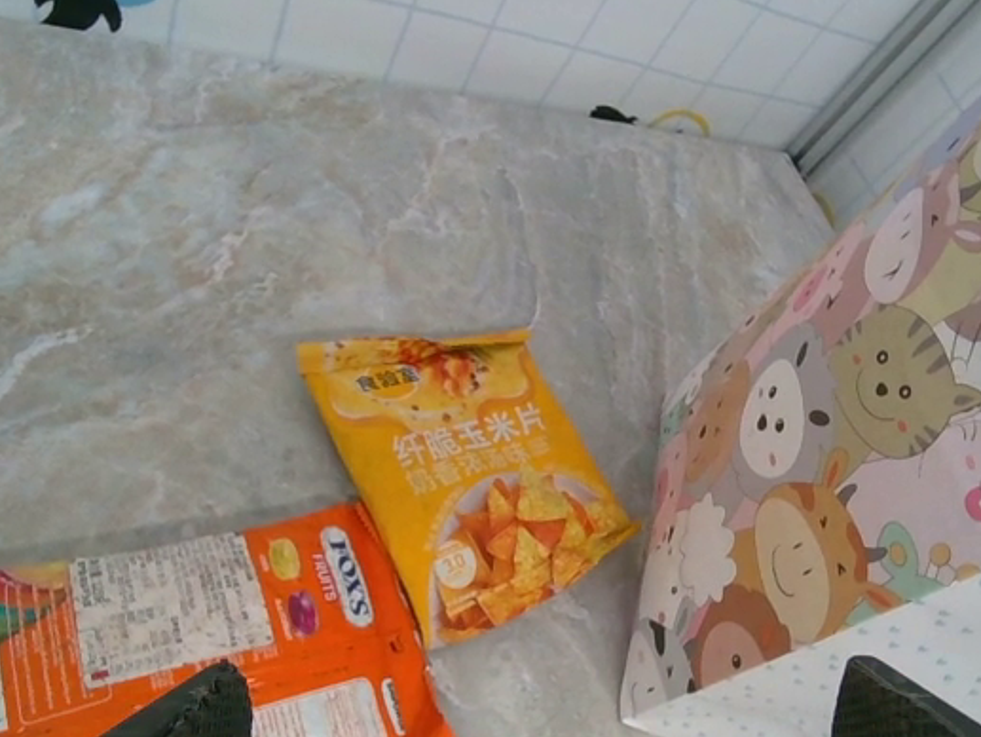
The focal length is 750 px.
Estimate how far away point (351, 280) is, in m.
0.399
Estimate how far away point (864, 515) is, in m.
0.241
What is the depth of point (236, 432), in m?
0.329
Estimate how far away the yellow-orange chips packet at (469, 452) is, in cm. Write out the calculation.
Physical size ≈ 14.1 cm
Endpoints: (417, 339), (538, 601)
Apparent size = √((538 − 417)² + (601 − 339)²) = 289 px
Depth = focal length × physical size / apparent size = 750 × 14.1 / 289 = 36.6 cm
